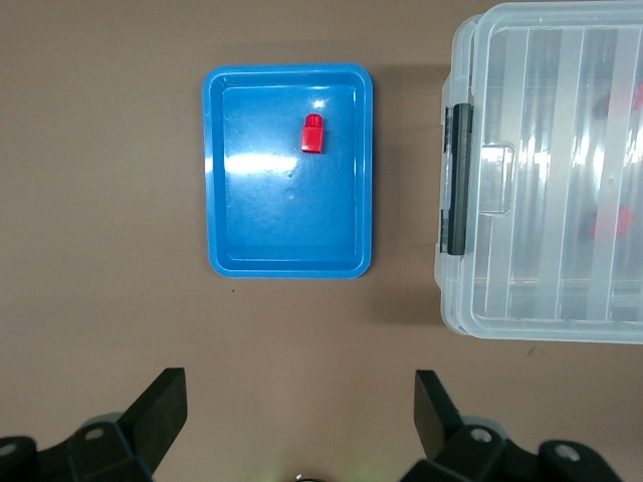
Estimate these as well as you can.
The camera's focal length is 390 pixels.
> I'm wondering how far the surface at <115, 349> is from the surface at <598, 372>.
0.842 m
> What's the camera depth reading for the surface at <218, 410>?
0.696 m
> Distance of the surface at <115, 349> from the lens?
0.689 m
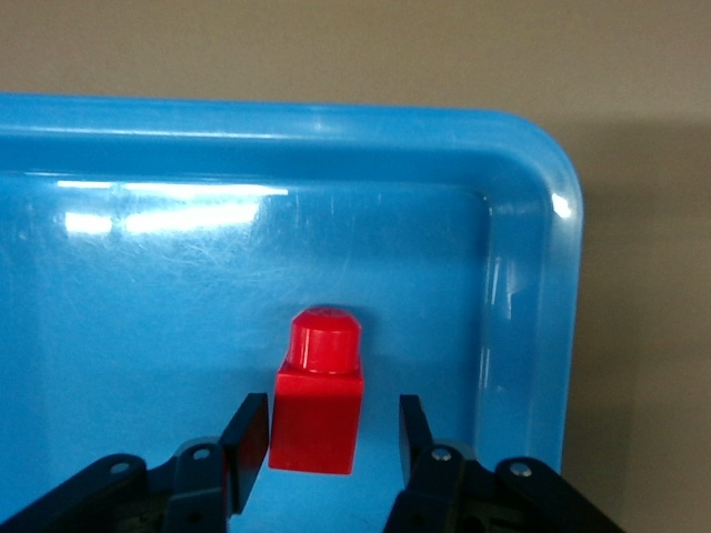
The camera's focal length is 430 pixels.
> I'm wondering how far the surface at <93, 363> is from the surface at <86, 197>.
0.067 m
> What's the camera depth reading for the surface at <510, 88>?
0.170 m
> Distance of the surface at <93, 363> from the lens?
0.175 m
